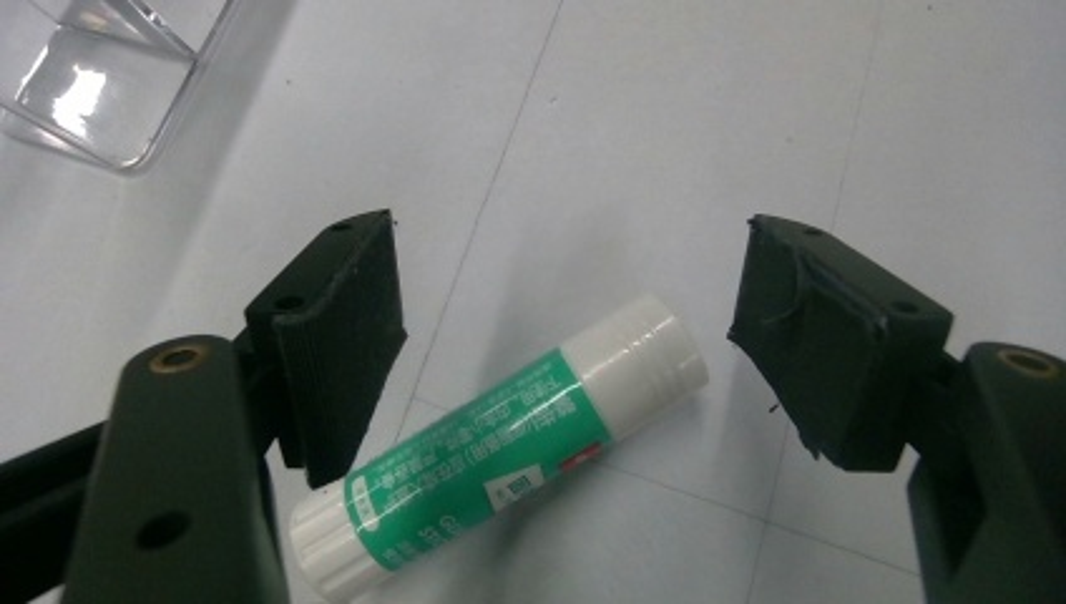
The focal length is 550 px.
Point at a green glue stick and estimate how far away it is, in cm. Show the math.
Location: (627, 368)
Endpoints: (302, 565), (688, 333)
Apparent span = sqrt((688 - 302)^2 + (565 - 333)^2) = 450 px
Actual span: about 9.6 cm
Depth = focal length * actual span / apparent span = 550 * 9.6 / 450 = 11.7 cm
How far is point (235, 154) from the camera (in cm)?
17.3
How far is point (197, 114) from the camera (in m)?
0.179
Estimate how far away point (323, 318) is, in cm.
7.8
